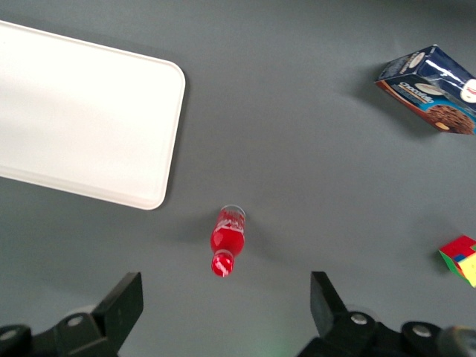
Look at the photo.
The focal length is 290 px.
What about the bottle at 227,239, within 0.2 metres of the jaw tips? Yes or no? no
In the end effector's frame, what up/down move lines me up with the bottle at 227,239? 0.068 metres down
